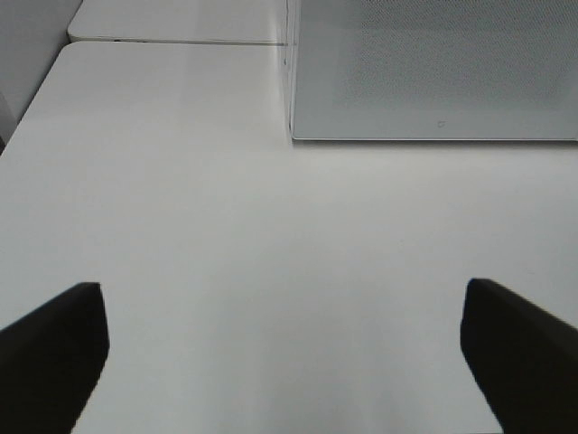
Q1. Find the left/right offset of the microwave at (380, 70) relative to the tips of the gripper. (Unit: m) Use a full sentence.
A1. The lateral offset of the microwave at (380, 70) from the gripper fingertips is 0.095 m right.

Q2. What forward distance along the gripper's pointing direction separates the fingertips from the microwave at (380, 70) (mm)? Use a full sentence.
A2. In the pointing direction, the distance still to close between the jaws and the microwave at (380, 70) is 347 mm.

